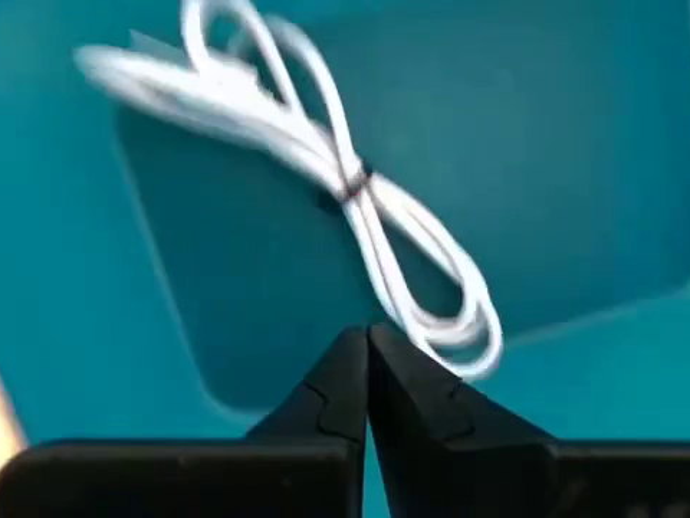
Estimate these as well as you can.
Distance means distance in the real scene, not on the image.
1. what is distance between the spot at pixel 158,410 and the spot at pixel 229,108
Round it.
Measured in 3D, the distance from the spot at pixel 158,410 to the spot at pixel 229,108 is 4 in.
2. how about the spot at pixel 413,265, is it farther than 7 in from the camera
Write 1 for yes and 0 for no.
0
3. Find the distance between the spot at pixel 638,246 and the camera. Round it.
The camera is separated from the spot at pixel 638,246 by 6 in.
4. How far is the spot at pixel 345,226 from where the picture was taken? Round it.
The camera is separated from the spot at pixel 345,226 by 5 in.
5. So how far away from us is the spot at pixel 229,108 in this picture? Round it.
The z-distance from the camera to the spot at pixel 229,108 is 5 in.
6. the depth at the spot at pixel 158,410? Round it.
In camera coordinates, the spot at pixel 158,410 has a depth of 5 in.
